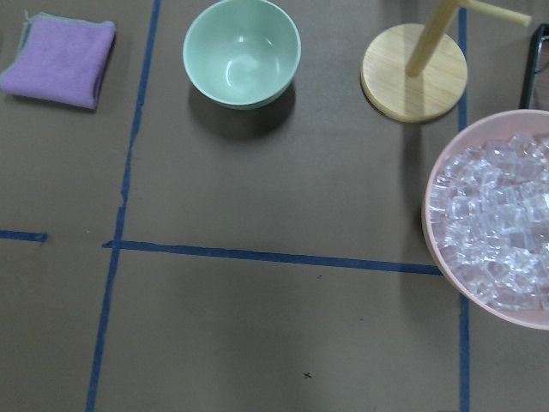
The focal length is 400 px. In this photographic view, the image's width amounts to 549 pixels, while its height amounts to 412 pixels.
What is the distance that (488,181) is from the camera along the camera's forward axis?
40.1 centimetres

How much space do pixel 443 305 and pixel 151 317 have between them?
328 millimetres

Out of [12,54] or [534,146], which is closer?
[534,146]

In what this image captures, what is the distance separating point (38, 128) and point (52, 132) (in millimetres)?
21

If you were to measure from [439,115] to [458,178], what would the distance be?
0.367ft

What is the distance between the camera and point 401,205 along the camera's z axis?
0.463 m

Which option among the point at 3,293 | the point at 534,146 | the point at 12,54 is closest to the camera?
the point at 534,146

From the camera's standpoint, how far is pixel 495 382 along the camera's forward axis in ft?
1.381

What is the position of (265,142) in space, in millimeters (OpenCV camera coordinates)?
(-12, -77, 490)

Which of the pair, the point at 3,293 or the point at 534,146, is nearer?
the point at 534,146

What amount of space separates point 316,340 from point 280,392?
6.8cm

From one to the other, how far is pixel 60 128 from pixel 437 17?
0.458 meters

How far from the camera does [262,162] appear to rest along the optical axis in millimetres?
485

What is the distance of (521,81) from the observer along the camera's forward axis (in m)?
0.486

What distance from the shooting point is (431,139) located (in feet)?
1.565

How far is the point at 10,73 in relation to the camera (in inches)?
20.01

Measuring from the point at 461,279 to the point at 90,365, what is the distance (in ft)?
1.350

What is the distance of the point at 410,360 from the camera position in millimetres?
430

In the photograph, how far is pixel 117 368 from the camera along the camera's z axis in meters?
0.445

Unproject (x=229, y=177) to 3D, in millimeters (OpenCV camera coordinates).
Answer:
(-56, -34, 483)

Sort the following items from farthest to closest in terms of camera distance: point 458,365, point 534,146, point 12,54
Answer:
point 12,54 → point 458,365 → point 534,146

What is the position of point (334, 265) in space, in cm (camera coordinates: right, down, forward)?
(6.8, 7.0, 45.5)
